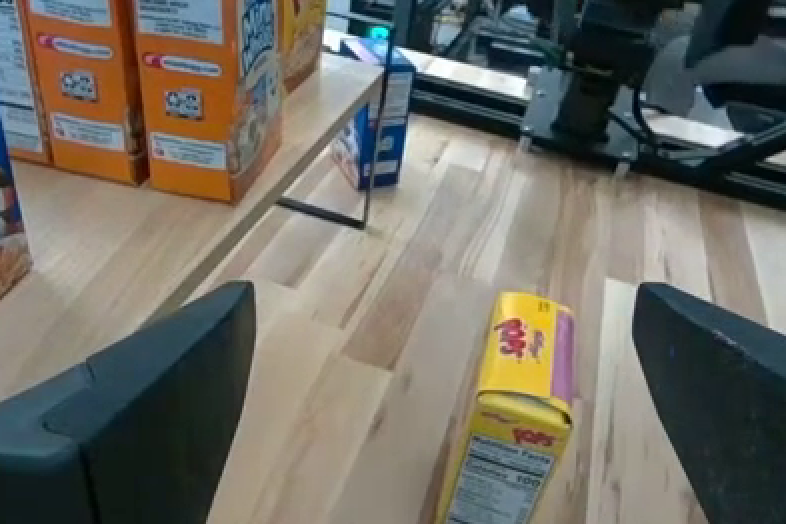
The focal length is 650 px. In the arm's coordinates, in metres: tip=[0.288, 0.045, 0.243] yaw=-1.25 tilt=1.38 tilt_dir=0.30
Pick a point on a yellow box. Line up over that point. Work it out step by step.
Yellow box: at (521, 425)
Spot straight below the gripper: below the picture
Error right in the picture ≈ 0.059 m
Error up in the picture ≈ 0.097 m
Picture right, in the arm's axes = (cos(yaw), sin(yaw)) = (cos(-1.25), sin(-1.25)) = (0.315, -0.949)
Picture up, in the arm's axes = (-sin(yaw), cos(yaw)) = (0.949, 0.315)
Move = error right × picture right + error up × picture up = 0.059 × (0.315, -0.949) + 0.097 × (0.949, 0.315) = (0.111, -0.025) m
New position = tip + move = (0.288, 0.045) + (0.111, -0.025) = (0.399, 0.020) m
Distance to move = √(0.111² + (-0.025)²) = 0.114 m
Lined up to begin with (within 0.02 m)? 0.114 ≥ 0.02, so no
